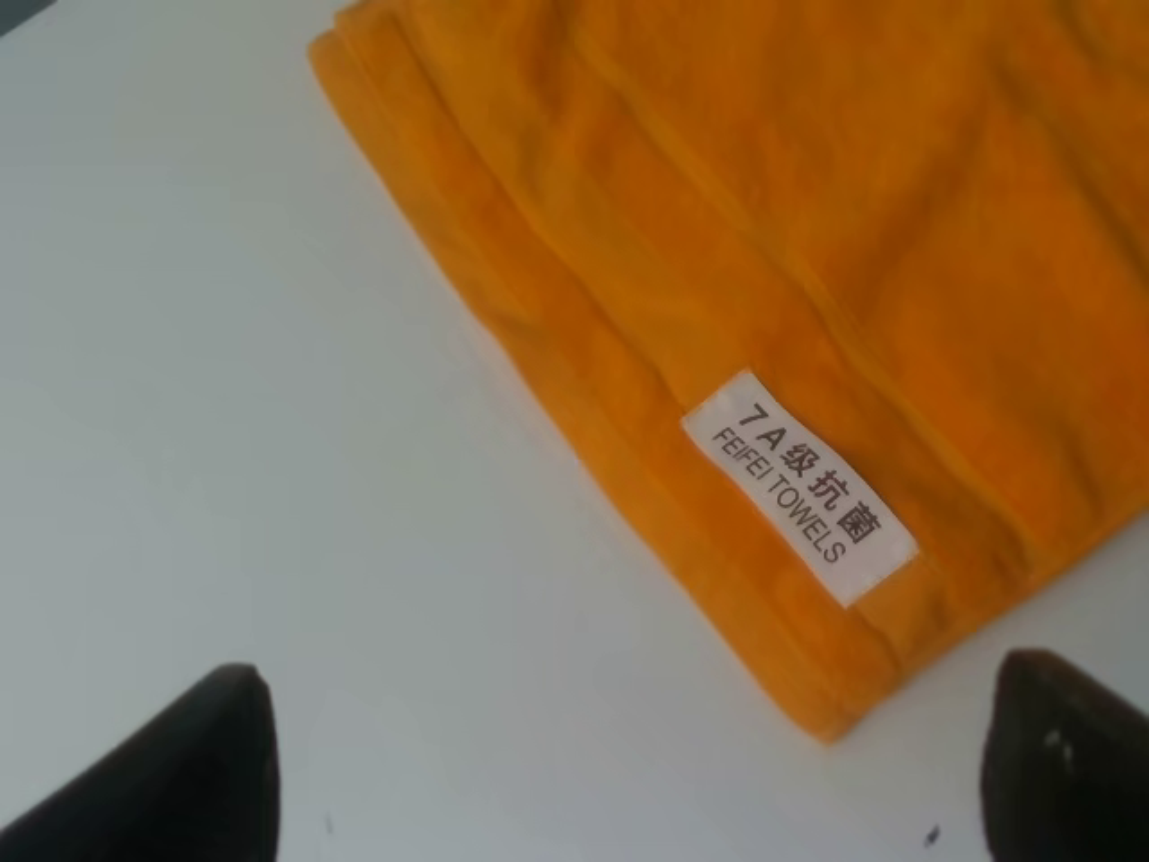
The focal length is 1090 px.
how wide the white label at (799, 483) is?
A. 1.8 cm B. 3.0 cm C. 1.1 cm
B. 3.0 cm

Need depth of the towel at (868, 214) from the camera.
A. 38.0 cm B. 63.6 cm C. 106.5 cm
A. 38.0 cm

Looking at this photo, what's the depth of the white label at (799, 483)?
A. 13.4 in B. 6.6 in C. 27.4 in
A. 13.4 in

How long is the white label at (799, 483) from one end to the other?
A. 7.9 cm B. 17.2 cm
A. 7.9 cm

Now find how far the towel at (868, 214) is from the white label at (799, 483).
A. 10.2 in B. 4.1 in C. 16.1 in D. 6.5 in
B. 4.1 in

